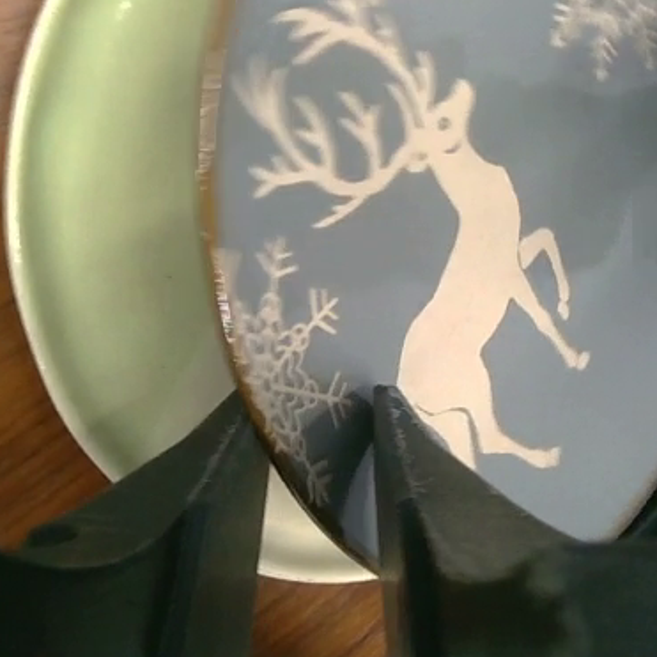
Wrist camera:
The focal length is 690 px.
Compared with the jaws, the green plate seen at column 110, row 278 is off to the left.
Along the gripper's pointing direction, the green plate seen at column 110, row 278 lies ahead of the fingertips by 27 millimetres.
